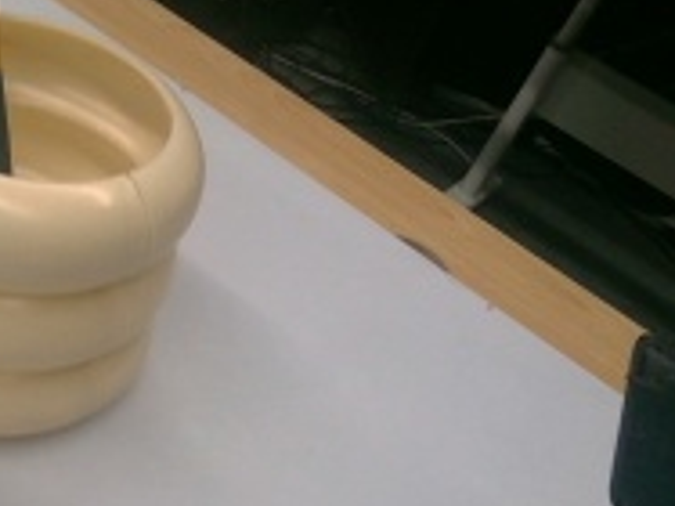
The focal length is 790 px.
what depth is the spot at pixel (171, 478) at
0.25 m
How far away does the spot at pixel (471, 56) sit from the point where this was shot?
2.14 m
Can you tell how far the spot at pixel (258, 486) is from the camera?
0.26 m
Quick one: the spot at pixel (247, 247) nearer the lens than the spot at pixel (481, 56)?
yes
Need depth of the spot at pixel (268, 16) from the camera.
1.97 m
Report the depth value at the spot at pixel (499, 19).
2.07 m
